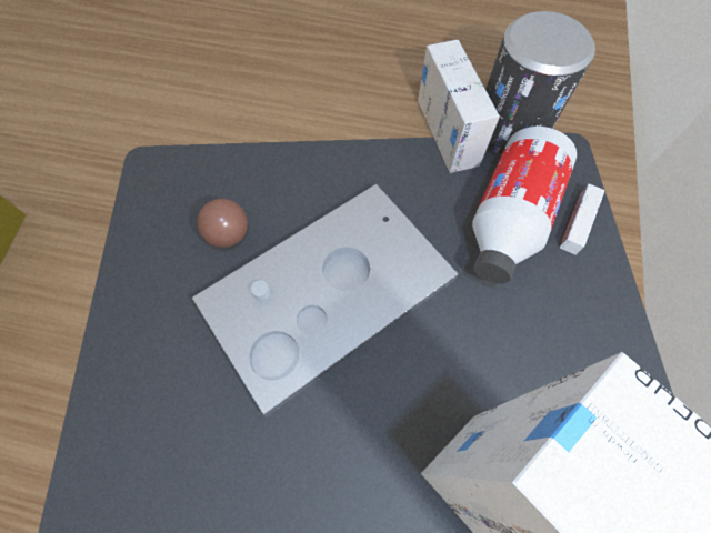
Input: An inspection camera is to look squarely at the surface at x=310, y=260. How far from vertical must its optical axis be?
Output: approximately 0°
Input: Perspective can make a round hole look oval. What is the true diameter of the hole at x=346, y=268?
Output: approximately 41 mm
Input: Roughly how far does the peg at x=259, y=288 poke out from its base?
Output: approximately 9 mm
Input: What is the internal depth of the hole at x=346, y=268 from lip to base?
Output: approximately 13 mm
